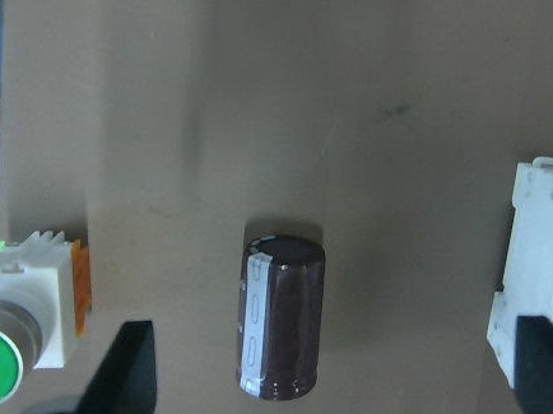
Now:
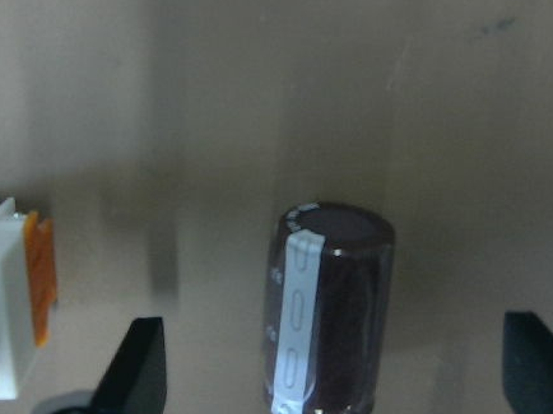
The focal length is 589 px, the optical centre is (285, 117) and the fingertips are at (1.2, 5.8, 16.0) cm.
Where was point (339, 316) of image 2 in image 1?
[283, 311]
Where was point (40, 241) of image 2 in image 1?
[81, 261]
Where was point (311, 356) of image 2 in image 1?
[264, 341]
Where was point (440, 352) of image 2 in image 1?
[371, 350]
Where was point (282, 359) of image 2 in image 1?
[246, 346]
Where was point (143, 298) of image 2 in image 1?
[152, 305]
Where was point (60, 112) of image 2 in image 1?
[97, 172]
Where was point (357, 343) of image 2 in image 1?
[297, 332]
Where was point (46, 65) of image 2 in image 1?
[89, 140]
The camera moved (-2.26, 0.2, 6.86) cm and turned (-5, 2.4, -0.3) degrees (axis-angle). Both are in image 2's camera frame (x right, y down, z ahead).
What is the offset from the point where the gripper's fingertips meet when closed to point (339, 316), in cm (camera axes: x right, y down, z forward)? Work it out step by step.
Same point in image 1: (283, 311)
Lens distortion: small
Corrected for the turn = (283, 311) rotated by (5, -2.4, 0.3) degrees = (258, 256)
Shift in x = 258 − 339 = -81 px
Pixels from centre = 258 − 285 = -27 px
Depth = (focal length × move right − pixels from centre × move ahead) ÷ shift = (589 × (-2.26) − (-27) × 6.86) ÷ (-81) = (-1331.14 − (-185.22)) ÷ (-81) = -1145.92 ÷ (-81) = 14.1 cm
Right of the camera = (x − centre x) × depth ÷ focal length = (339 − 285) × 14.1 ÷ 589 = 1.3 cm
Down from the camera = (y − centre y) × depth ÷ focal length = (316 − 117) × 14.1 ÷ 589 = 4.8 cm
Offset = (right, down, depth) − fingertips = (1.3, 4.8, 14.1) − (1.2, 5.8, 16.0) = (0.1, -1.0, -1.9) cm
Would the fingertips close on that exact spot? maybe
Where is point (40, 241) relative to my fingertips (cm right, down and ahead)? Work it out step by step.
Same point in image 1: (81, 261)
Lens distortion: small
Corrected for the turn = (81, 261) rotated by (5, -2.4, 0.3) degrees = (56, 208)
Shift in y = 208 − 241 = -33 px
Pixels from centre = 208 − 117 = 91 px
Depth = (focal length × move down − pixels from centre × move ahead) ÷ shift = (589 × 0.2 − 91 × 6.86) ÷ (-33) = (117.8 − 624.26) ÷ (-33) = -506.46 ÷ (-33) = 15.3 cm
Right of the camera = (x − centre x) × depth ÷ focal length = (40 − 285) × 15.3 ÷ 589 = -6.4 cm
Down from the camera = (y − centre y) × depth ÷ focal length = (241 − 117) × 15.3 ÷ 589 = 3.2 cm
Offset = (right, down, depth) − fingertips = (-6.4, 3.2, 15.3) − (1.2, 5.8, 16.0) = (-7.6, -2.6, -0.7) cm
Would the fingertips close on that exact spot? no
